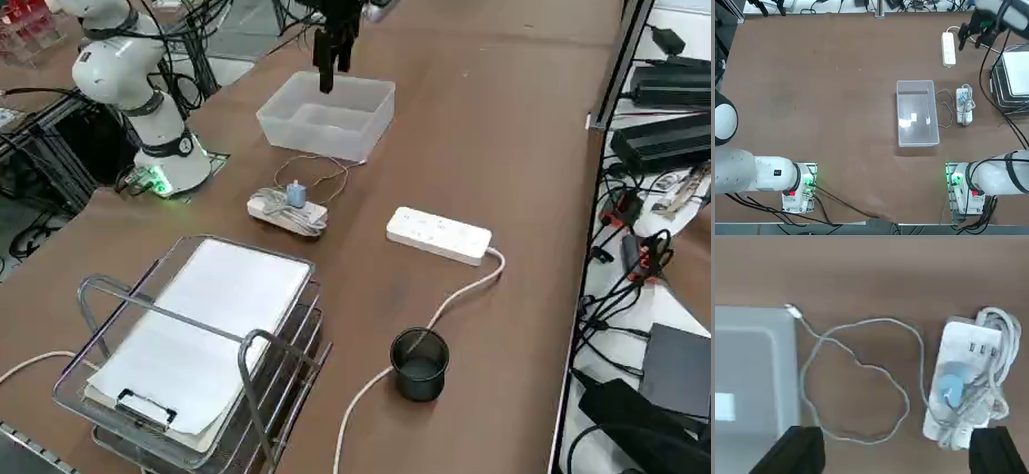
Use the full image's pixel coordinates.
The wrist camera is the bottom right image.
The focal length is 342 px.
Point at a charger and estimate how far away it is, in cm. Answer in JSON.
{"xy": [946, 388], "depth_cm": 41.9}
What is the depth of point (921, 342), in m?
0.468
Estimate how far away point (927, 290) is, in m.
0.445
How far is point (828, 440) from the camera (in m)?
0.512
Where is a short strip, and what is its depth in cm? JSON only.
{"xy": [979, 352], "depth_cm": 43.9}
